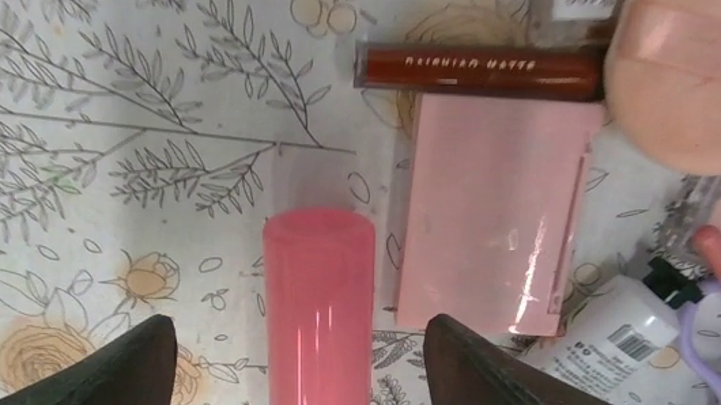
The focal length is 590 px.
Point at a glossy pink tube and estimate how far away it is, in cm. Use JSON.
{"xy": [319, 239], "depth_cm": 16.2}
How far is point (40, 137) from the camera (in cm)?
18.2
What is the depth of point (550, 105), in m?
0.16
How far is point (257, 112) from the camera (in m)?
0.18
